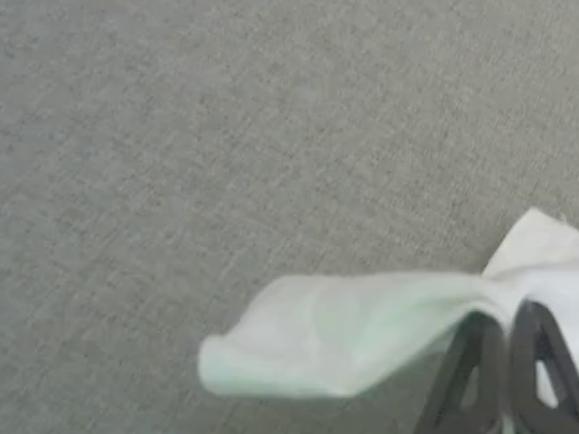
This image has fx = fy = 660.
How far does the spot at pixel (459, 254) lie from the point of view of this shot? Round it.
20cm

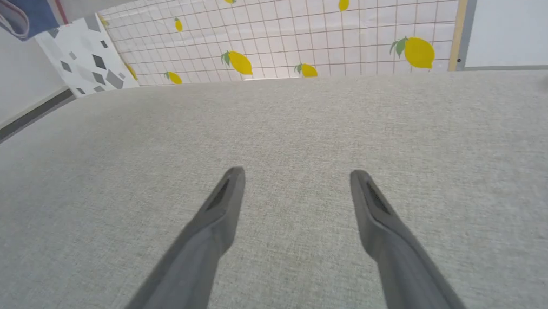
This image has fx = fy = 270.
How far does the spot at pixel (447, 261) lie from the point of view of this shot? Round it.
14cm

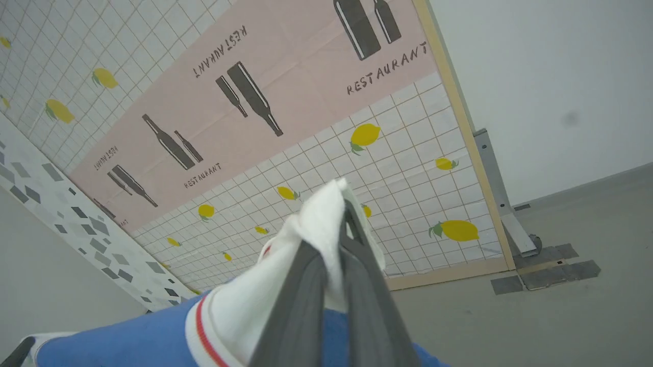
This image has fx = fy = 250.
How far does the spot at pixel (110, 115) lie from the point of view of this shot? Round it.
72cm

